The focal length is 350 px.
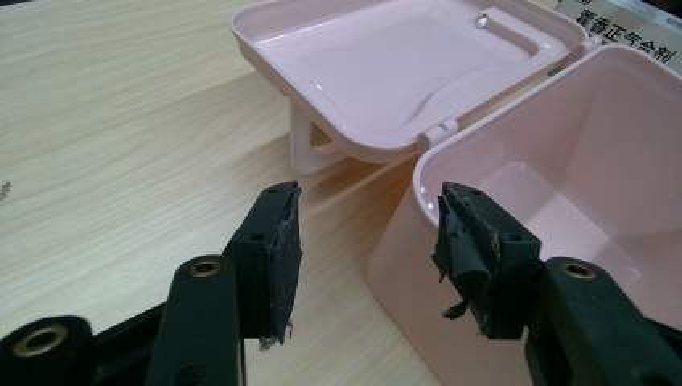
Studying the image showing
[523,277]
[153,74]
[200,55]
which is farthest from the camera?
[200,55]

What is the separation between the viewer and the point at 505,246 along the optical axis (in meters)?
0.073

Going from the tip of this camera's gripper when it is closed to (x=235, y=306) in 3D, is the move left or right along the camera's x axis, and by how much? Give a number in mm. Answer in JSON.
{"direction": "left", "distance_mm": 29}

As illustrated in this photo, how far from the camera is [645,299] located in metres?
0.273

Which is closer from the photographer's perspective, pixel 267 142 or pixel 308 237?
pixel 308 237

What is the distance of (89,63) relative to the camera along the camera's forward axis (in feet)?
1.055

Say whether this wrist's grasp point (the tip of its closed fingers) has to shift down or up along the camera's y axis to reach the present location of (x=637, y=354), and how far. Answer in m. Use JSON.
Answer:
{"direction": "down", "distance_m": 0.017}

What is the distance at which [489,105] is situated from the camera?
8.06 inches

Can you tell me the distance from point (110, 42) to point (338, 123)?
0.984ft

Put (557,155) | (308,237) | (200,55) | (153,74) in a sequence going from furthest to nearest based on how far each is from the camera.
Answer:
(200,55) > (153,74) > (557,155) > (308,237)

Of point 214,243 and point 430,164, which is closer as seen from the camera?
point 430,164

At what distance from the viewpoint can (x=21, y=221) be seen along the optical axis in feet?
0.788

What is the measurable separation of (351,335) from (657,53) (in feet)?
1.317

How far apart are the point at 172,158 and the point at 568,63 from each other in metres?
0.302

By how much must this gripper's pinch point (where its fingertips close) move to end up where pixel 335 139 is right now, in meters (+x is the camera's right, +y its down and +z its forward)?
(-0.013, -0.034, 0.065)

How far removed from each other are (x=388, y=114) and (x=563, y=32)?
0.526 feet

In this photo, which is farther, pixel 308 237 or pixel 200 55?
pixel 200 55

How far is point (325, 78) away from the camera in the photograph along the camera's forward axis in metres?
0.224

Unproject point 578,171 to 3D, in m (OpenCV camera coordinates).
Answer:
(0.207, -0.018, 0.299)

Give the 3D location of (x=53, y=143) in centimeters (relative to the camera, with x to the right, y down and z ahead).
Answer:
(-22.6, -3.8, 27.4)

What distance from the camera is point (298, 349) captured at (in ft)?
0.740

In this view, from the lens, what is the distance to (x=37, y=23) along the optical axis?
339mm

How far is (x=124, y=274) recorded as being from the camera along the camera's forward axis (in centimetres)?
23.3

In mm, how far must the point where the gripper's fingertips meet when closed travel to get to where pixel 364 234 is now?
165

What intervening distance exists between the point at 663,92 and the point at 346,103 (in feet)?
0.694

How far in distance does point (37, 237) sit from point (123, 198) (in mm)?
56

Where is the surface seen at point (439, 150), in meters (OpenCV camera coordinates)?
(0.046, -0.019, 0.159)
